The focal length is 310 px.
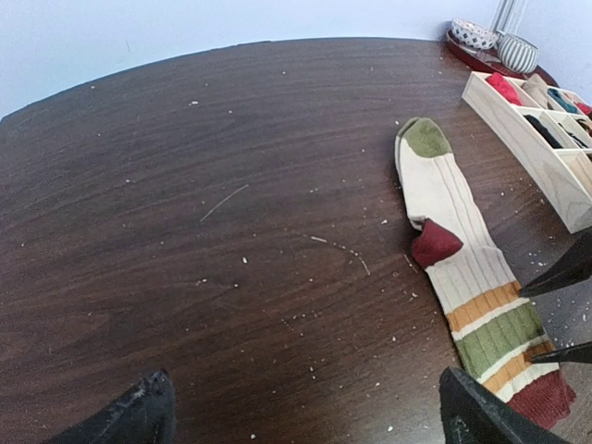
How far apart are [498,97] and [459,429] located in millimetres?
426

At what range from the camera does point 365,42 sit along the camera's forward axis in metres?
0.513

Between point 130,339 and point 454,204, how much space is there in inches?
11.58

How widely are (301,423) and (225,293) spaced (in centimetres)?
10.3

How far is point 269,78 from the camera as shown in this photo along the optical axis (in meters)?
0.395

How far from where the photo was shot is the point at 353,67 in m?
0.435

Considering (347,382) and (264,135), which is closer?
(347,382)

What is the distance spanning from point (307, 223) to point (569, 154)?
35.1 cm

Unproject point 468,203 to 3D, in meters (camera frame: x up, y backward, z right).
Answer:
(0.027, -0.273, 0.159)

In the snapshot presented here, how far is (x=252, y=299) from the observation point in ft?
0.702

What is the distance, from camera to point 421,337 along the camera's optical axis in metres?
0.205

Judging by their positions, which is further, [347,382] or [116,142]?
[116,142]

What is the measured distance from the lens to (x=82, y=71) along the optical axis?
38.9cm

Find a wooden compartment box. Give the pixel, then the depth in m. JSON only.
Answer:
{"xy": [518, 139], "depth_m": 0.332}

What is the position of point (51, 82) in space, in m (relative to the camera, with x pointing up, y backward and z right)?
(0.254, -0.371, -0.435)

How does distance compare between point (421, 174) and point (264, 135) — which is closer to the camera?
point (421, 174)

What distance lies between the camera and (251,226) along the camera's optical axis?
0.250 meters

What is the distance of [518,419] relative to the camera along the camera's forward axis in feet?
0.183
